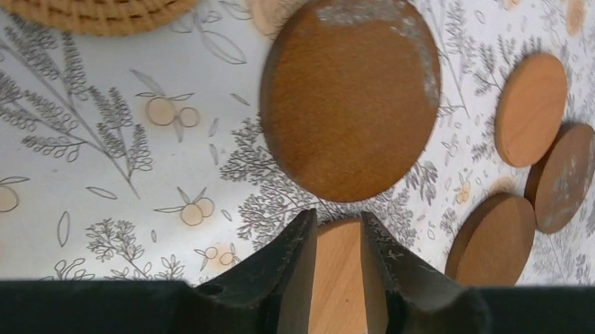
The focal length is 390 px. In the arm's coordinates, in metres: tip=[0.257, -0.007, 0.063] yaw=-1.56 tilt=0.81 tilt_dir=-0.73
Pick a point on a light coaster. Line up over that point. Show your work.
Light coaster: pixel (336, 280)
Where the gripper would land: (273, 178)
Error right in the picture ≈ 0.033 m
Error up in the picture ≈ -0.068 m
Picture right, in the arm's axes = (cos(yaw), sin(yaw)) = (cos(-1.56), sin(-1.56)) = (0.011, -1.000)
Picture up, in the arm's axes = (-sin(yaw), cos(yaw)) = (1.000, 0.011)
Move = error right × picture right + error up × picture up = 0.033 × (0.011, -1.000) + (-0.068) × (1.000, 0.011) = (-0.068, -0.034) m
Goal = tip + move = (0.257, -0.007) + (-0.068, -0.034) = (0.189, -0.041) m
Distance to move = √((-0.068)² + (-0.034)²) = 0.076 m
Already lined up (within 0.02 m)? 0.076 ≥ 0.02, so no
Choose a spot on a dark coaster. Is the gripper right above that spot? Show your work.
Dark coaster: pixel (349, 92)
Where the gripper would land: (273, 178)
Error right in the picture ≈ 0.036 m
Error up in the picture ≈ 0.042 m
Picture right, in the arm's axes = (cos(yaw), sin(yaw)) = (cos(-1.56), sin(-1.56)) = (0.011, -1.000)
Picture up, in the arm's axes = (-sin(yaw), cos(yaw)) = (1.000, 0.011)
Move = error right × picture right + error up × picture up = 0.036 × (0.011, -1.000) + 0.042 × (1.000, 0.011) = (0.042, -0.036) m
Goal = tip + move = (0.257, -0.007) + (0.042, -0.036) = (0.299, -0.043) m
Distance to move = √(0.042² + (-0.036)²) = 0.055 m
Lined up (within 0.02 m)? 0.055 ≥ 0.02, so no
